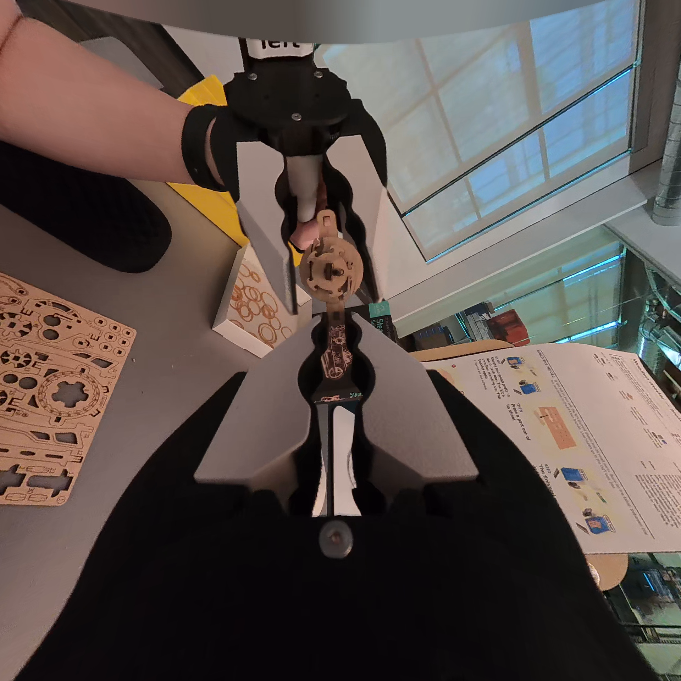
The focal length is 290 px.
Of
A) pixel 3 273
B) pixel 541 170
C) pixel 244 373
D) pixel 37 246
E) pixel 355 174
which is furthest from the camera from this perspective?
pixel 541 170

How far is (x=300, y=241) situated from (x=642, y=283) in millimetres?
5134

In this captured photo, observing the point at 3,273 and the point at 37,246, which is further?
the point at 37,246

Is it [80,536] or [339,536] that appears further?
[80,536]

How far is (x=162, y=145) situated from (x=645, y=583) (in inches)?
278.54

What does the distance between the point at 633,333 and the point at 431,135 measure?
4.553 m

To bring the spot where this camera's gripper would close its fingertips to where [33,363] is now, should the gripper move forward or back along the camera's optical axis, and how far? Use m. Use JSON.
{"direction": "forward", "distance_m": 0.076}

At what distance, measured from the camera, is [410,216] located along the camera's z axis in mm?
3114

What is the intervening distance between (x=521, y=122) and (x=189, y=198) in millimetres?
3232

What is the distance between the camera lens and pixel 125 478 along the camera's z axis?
0.819 ft

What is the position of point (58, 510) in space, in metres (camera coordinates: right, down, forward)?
(-0.207, 0.125, 0.210)

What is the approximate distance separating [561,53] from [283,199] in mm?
3381

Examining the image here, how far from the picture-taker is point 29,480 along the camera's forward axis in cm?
20.4

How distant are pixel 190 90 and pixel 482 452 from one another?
66.8 centimetres

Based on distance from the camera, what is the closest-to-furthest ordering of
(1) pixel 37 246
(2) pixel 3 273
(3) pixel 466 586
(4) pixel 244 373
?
(3) pixel 466 586
(4) pixel 244 373
(2) pixel 3 273
(1) pixel 37 246

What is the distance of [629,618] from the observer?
4.048 metres

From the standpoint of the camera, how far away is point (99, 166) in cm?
28.0

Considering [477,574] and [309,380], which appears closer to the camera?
[477,574]

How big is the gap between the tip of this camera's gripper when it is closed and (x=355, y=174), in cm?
7.8

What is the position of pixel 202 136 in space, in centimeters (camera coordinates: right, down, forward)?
(-12.0, -17.6, 24.7)

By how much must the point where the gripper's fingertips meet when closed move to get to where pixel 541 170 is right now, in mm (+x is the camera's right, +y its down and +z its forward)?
(1989, -1669, 2673)

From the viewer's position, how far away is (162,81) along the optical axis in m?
1.811

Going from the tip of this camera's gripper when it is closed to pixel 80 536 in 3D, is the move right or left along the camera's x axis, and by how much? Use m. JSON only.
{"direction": "left", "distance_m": 0.193}

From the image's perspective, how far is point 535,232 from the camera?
121.94 inches

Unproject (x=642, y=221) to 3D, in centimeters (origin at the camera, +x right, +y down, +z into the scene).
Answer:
(276.7, -109.0, 261.8)

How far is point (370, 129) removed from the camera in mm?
168

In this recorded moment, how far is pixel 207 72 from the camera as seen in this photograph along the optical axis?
207.1cm
